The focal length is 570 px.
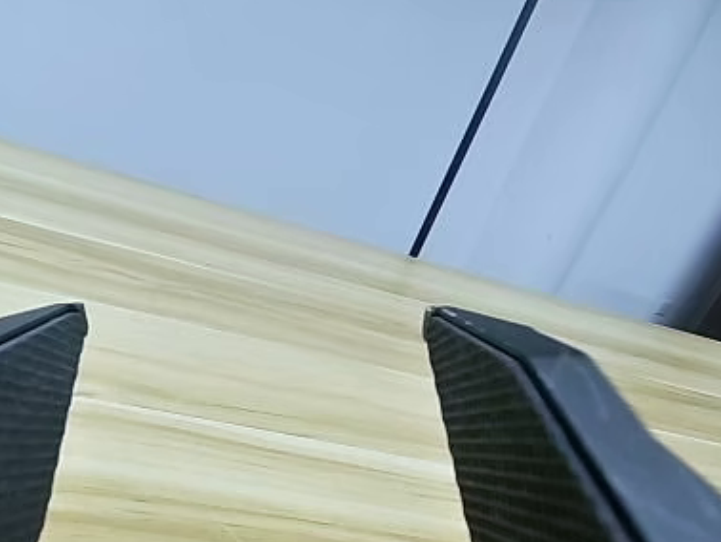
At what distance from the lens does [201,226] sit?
2.357ft

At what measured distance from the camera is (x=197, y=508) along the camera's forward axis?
292mm

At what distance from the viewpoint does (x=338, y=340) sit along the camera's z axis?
22.11 inches

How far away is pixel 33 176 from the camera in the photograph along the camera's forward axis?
0.649 meters

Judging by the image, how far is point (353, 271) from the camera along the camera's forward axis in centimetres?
78.8

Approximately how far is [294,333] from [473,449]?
1.513 feet

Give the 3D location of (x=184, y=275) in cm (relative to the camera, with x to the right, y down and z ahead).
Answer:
(-17.7, 0.5, 55.9)

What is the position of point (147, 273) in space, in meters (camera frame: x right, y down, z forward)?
(-0.204, 0.002, 0.531)

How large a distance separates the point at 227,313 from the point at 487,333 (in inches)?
18.10

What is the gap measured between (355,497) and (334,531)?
0.037 m

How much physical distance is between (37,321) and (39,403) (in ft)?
0.039

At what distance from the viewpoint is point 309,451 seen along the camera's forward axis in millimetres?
380

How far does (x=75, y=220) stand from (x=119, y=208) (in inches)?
3.34

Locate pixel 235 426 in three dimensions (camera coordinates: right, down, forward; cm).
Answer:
(-8.2, 10.3, 37.0)

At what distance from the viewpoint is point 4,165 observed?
0.649 m

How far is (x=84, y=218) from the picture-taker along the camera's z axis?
0.597 metres

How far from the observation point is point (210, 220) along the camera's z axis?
0.758 meters
